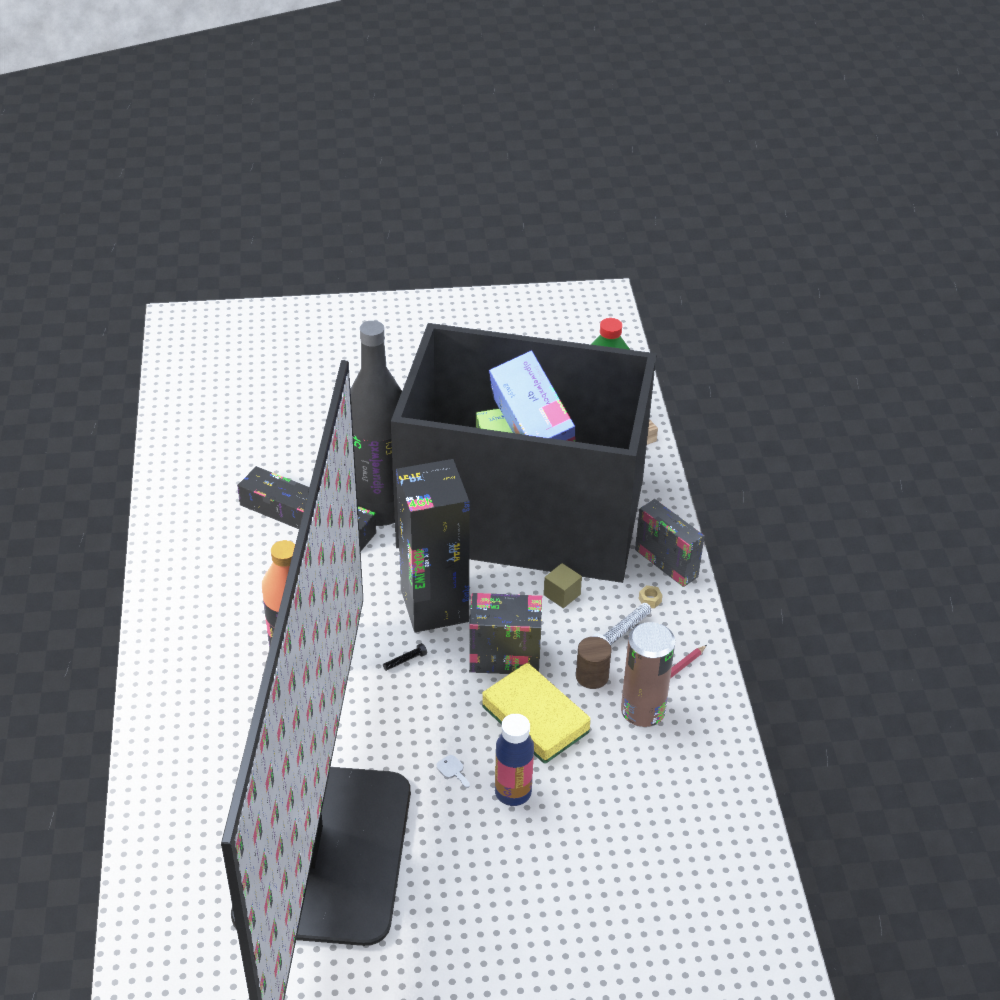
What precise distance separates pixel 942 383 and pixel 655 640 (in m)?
1.817

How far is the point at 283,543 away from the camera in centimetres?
183.1

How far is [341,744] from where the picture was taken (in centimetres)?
185.5

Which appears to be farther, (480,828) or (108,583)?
(108,583)

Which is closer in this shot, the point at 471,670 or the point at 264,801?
the point at 264,801

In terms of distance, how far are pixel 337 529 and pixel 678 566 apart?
553 millimetres

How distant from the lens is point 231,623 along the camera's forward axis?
1987 mm

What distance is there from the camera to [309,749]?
1.566 meters

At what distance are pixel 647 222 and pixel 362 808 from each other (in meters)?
2.329

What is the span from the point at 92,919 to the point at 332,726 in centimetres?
93.6

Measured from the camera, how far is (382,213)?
3825 millimetres

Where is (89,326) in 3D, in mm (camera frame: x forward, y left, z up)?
(3490, 898, 380)

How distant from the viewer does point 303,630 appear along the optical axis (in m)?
1.481

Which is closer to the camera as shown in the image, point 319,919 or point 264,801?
point 264,801

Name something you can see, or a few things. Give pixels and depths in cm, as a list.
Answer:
- bolt (406, 657): 193.9 cm
- can (647, 674): 180.9 cm

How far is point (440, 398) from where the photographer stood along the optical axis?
7.047ft

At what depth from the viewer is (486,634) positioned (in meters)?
1.886

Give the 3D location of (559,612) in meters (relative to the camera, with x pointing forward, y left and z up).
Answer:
(2.010, -0.075, -0.142)
